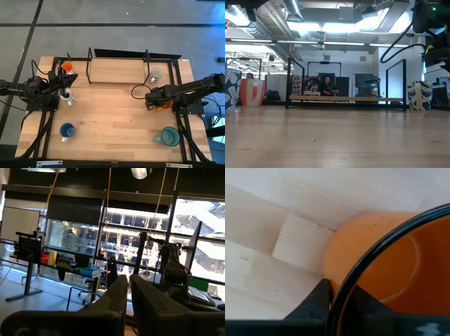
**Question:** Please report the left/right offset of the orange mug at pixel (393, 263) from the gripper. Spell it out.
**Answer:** Right: six centimetres.

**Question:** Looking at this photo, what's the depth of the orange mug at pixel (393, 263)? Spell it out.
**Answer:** Fifteen centimetres.

